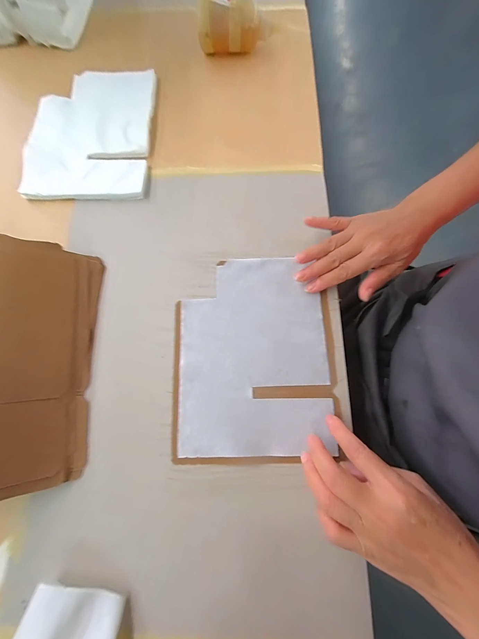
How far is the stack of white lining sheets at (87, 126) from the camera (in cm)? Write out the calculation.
Endpoints: (23, 148), (150, 148)
Actual size ≈ 19.7 cm
Apparent size = 150 - 23 = 127 px
Focal length ≈ 250 px
Depth = focal length × actual size / apparent size = 250 × 19.7 / 127 = 38.8 cm
